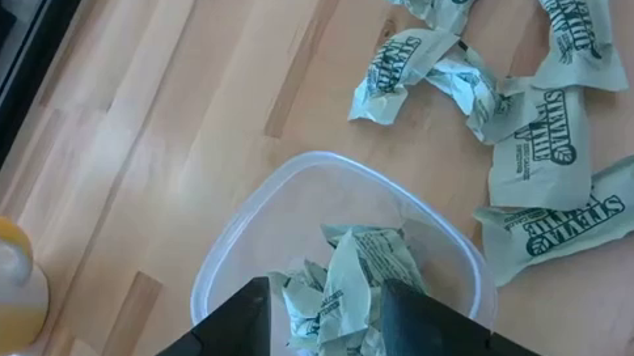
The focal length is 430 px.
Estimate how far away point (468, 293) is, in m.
0.164
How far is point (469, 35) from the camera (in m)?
0.191
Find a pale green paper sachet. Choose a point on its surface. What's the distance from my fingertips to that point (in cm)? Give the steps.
Where the fingertips would meet: pixel (327, 296), depth: about 11.0 cm
Pale green paper sachet: pixel (410, 53), depth: about 18.6 cm
Ahead = object depth - fingertip depth = 18.6 - 11.0 = 7.6 cm
Right of the fingertips: about 4.4 cm
Down from the fingertips: about -9.4 cm
Distance = sqrt(ahead^2 + right^2 + down^2) = sqrt(7.6^2 + 4.4^2 + (-9.4)^2) = 12.9 cm
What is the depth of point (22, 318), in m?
0.252
